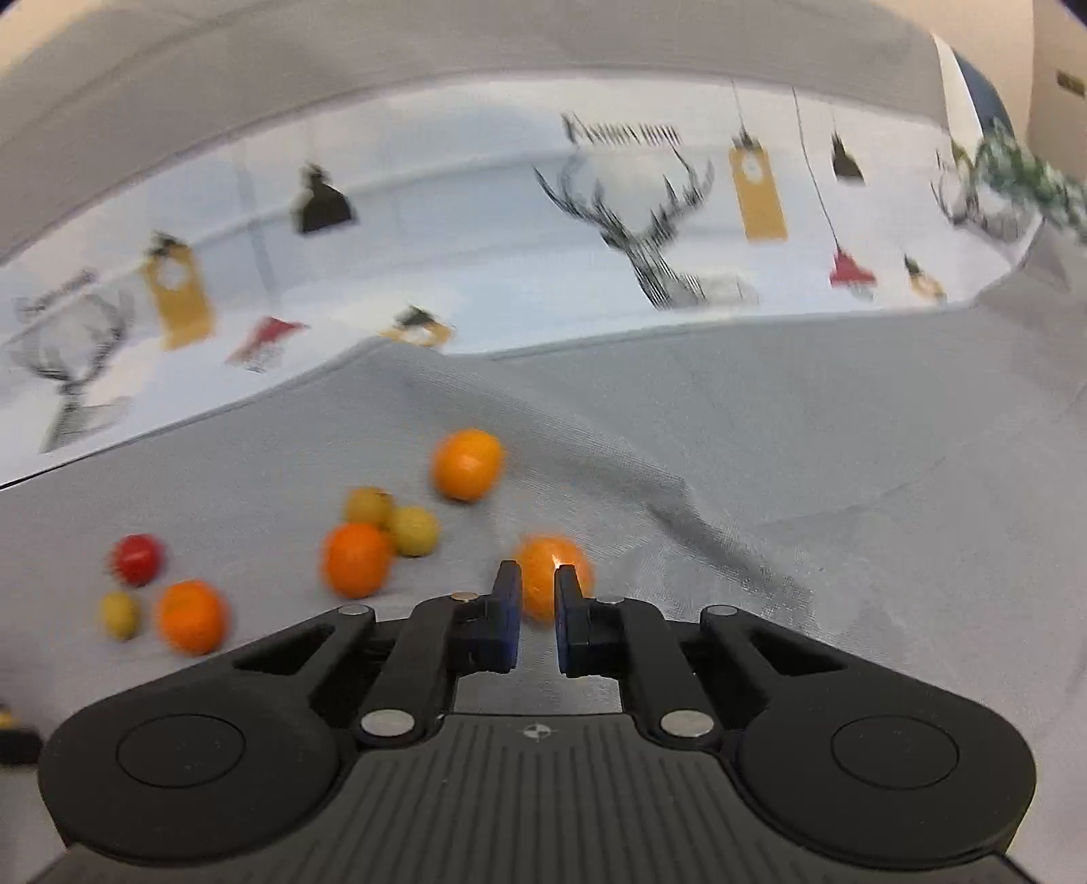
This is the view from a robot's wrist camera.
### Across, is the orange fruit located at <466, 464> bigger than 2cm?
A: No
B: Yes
B

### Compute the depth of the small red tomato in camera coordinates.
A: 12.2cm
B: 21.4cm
B

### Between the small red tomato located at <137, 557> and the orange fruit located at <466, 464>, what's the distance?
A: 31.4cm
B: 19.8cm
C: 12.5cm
B

